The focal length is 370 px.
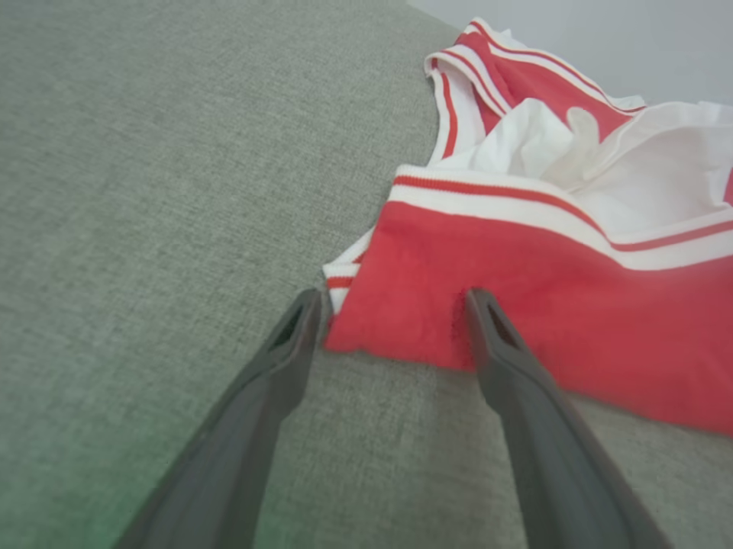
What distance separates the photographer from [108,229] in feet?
0.334

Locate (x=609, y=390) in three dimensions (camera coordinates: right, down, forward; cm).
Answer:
(7.7, 3.7, 11.0)

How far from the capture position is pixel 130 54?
0.469 ft

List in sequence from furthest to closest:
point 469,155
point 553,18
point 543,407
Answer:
1. point 553,18
2. point 469,155
3. point 543,407

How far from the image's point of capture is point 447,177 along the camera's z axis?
0.401 feet

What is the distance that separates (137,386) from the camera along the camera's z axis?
0.280ft

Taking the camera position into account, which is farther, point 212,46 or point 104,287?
point 212,46

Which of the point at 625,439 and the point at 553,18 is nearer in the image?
the point at 625,439

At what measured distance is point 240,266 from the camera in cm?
10.6

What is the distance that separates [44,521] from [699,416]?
18.3cm

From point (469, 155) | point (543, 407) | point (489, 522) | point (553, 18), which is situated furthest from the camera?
point (553, 18)

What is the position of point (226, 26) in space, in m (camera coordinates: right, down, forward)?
(-0.063, -0.113, 0.172)

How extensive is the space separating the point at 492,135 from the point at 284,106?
0.082 m

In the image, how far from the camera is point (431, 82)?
192 mm

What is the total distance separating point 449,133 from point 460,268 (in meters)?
0.076

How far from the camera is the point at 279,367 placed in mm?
79

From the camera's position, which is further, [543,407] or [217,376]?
[217,376]

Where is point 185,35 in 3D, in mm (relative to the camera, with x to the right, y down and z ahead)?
(-75, -100, 158)

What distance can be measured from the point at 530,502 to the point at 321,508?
0.151ft

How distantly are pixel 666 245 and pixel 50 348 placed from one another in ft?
0.665

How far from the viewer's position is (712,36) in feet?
1.258

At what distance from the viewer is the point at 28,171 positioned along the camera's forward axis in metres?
0.106

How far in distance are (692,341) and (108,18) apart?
0.855ft
